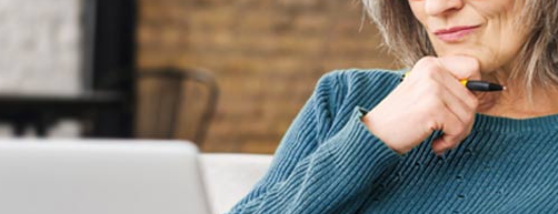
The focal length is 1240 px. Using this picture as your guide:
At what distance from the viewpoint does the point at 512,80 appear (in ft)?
4.16

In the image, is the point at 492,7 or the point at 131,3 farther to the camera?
the point at 131,3

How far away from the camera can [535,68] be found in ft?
4.07

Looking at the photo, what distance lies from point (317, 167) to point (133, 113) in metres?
3.11

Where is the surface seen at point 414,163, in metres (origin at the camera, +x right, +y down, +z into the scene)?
(0.13, 0.06, 1.21)

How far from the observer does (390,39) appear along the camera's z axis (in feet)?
4.55

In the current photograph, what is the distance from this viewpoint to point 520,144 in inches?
47.1

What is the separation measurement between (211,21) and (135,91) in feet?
1.41

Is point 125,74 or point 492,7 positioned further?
point 125,74

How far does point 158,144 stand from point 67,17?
136 inches

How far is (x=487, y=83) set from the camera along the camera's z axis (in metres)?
1.10

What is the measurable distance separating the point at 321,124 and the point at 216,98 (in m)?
3.07

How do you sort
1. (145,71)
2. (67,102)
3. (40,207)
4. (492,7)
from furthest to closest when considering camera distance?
(145,71) → (67,102) → (492,7) → (40,207)

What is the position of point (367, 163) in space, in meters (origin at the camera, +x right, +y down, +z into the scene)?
(0.08, 0.05, 1.09)

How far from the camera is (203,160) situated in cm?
162

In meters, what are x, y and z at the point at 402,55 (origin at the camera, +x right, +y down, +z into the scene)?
(0.14, -0.06, 1.39)

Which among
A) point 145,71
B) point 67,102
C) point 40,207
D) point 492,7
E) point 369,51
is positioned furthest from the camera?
point 369,51

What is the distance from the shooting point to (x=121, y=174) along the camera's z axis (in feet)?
2.41

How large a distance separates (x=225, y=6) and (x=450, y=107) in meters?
3.45

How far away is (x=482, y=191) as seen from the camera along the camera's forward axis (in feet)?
3.84

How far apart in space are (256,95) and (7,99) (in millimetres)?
1540

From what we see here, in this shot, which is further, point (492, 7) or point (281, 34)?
point (281, 34)

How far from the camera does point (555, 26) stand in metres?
1.22
